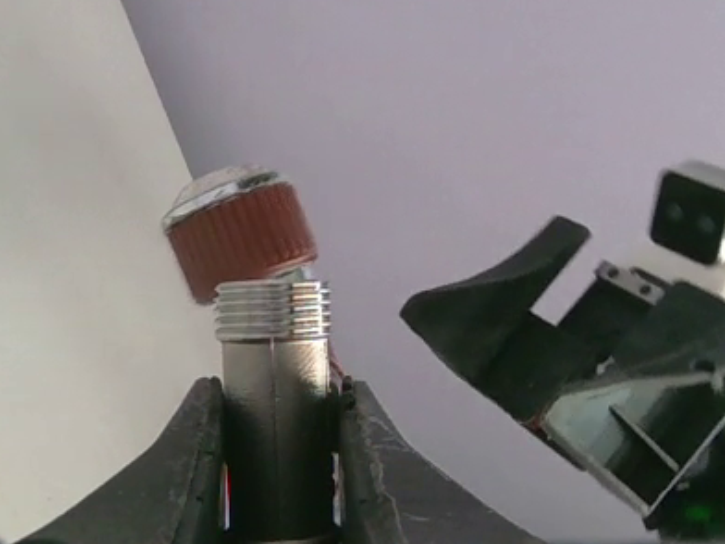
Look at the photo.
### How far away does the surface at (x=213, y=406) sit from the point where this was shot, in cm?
Close to 12.3 cm.

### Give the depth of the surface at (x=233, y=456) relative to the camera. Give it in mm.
Somewhere near 101 mm.

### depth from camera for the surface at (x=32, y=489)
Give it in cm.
Approximately 46.8 cm.

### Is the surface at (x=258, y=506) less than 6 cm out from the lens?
No.

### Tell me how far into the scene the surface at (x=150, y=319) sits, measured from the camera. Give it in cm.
Roughly 66.0 cm from the viewpoint.

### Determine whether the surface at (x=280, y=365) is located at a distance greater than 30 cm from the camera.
No.

